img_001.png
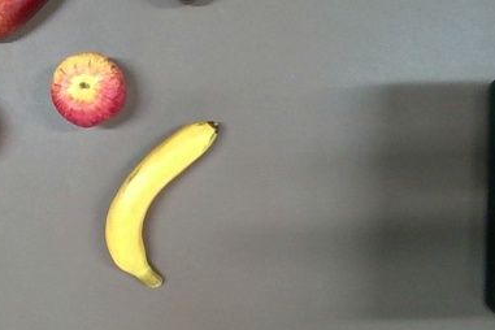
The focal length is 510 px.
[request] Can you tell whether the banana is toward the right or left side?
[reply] left
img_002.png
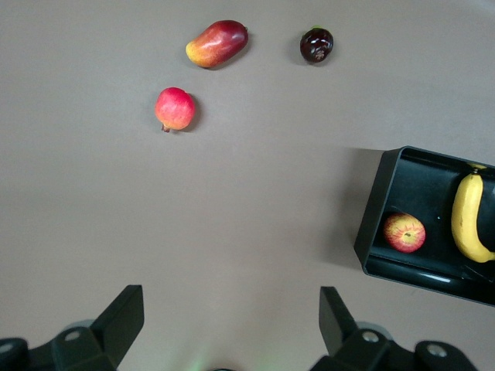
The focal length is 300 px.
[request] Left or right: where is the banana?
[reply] right
